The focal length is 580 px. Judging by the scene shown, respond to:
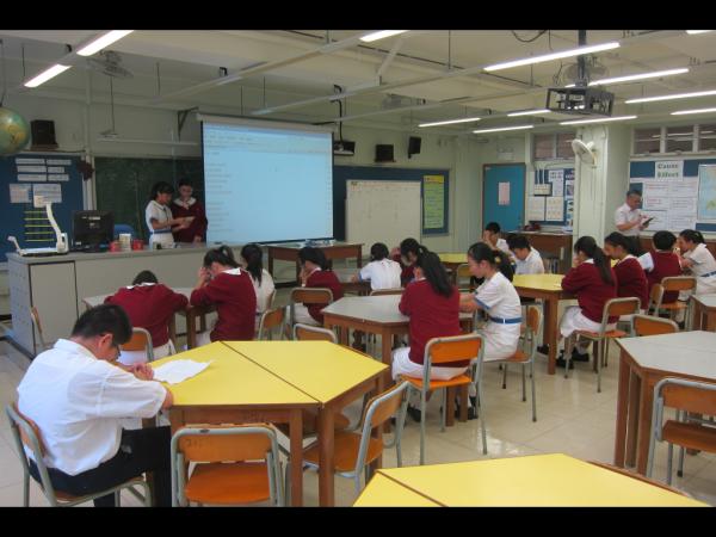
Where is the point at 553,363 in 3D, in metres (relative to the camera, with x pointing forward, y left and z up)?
(5.14, -1.73, -0.84)

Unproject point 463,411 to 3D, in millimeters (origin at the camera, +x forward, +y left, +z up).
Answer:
(4129, -751, -1014)

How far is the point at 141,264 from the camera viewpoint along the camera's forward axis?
5918mm

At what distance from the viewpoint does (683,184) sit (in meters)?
9.73

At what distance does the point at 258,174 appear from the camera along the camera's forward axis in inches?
325

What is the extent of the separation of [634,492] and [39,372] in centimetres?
203

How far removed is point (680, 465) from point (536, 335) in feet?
3.88

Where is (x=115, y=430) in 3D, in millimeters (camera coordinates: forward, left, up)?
(2229, 932, -620)

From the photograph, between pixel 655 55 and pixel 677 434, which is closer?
pixel 677 434

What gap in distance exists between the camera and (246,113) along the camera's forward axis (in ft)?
28.7

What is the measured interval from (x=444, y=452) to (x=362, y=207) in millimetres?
6970

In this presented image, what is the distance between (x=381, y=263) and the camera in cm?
547

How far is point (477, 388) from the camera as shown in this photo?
3607 mm

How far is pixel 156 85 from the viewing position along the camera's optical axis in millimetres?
7945

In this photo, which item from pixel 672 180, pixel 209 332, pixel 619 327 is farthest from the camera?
pixel 672 180

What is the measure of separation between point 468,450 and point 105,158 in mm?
6239

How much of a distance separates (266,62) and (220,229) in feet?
9.23

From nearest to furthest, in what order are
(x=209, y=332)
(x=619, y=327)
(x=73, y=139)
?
(x=209, y=332) → (x=619, y=327) → (x=73, y=139)

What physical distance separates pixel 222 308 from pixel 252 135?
4.55 meters

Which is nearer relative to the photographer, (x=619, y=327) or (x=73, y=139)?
(x=619, y=327)

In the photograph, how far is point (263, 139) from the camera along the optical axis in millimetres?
8297

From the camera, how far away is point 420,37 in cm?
647

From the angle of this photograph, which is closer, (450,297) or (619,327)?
(450,297)
